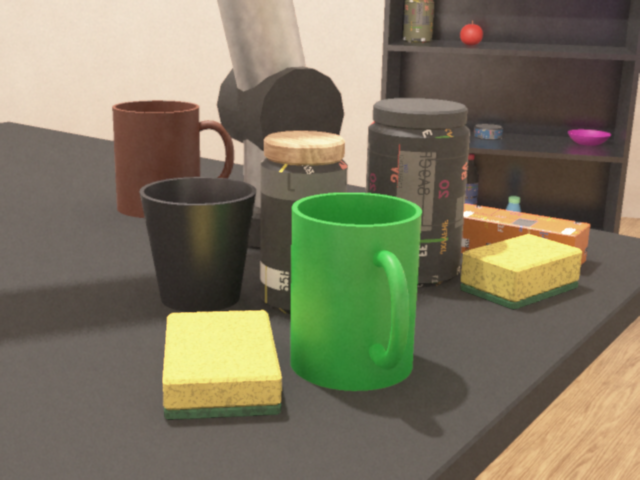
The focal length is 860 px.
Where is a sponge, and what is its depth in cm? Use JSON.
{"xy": [520, 271], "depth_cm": 66.6}
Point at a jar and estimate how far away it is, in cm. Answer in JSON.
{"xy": [424, 174], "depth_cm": 68.5}
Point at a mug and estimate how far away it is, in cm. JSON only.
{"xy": [354, 289], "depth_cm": 51.8}
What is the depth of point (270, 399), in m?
0.502
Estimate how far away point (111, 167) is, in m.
1.128
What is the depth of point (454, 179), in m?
0.696
